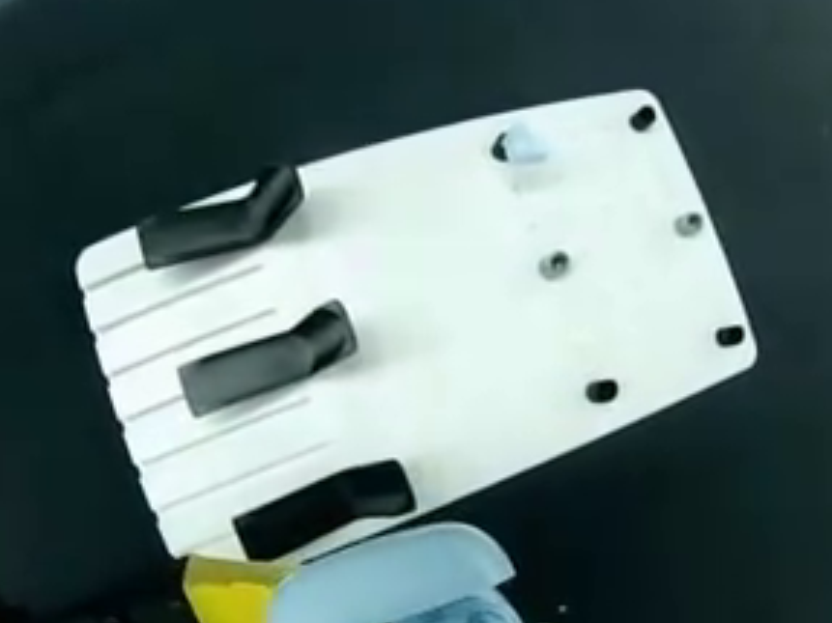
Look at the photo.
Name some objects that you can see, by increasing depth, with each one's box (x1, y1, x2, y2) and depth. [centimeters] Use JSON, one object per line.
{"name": "black plastic handle", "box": [136, 165, 304, 269], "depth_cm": 21.2}
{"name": "black plastic handle", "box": [180, 301, 357, 417], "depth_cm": 21.7}
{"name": "black plastic handle", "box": [235, 461, 417, 559], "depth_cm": 21.8}
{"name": "white plastic board", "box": [78, 93, 757, 559], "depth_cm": 26.9}

